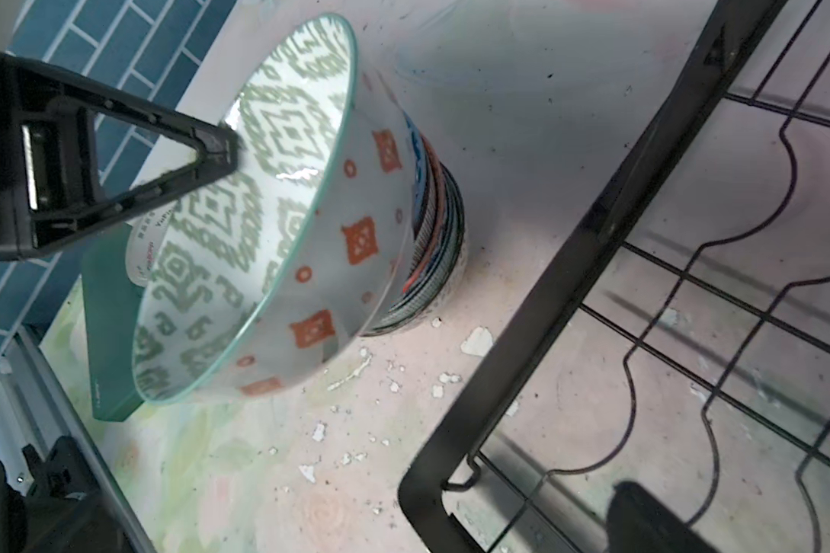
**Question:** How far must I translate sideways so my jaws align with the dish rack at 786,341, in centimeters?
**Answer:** 19.7 right

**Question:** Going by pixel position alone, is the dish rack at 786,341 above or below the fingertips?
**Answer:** above

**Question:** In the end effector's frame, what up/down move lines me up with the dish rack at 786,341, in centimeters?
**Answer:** 6.4 down

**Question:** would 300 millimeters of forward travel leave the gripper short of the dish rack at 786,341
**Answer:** no

